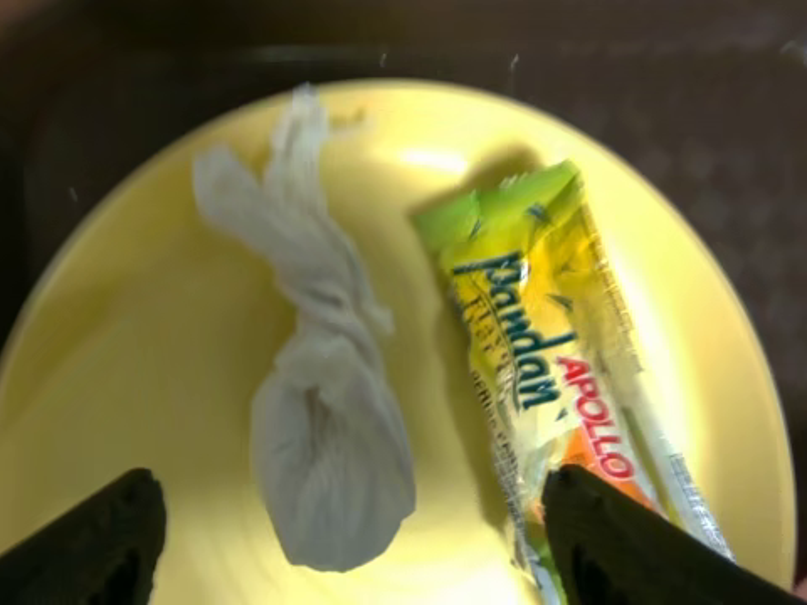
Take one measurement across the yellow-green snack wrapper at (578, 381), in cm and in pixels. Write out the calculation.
Real size ≈ 3.8 cm
Edge pixels: (485, 414), (638, 361)
Apparent size = √((638 − 485)² + (414 − 361)²) = 162 px
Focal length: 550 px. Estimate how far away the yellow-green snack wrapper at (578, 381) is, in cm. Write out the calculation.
Distance = focal length × real size / apparent size = 550 × 3.8 / 162 = 12.9 cm
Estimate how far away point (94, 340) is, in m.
0.120
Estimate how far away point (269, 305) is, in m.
0.137
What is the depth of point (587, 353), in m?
0.135
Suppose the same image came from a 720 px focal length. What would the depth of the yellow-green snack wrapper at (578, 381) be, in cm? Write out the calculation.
Distance = focal length × real size / apparent size = 720 × 3.8 / 162 = 16.9 cm
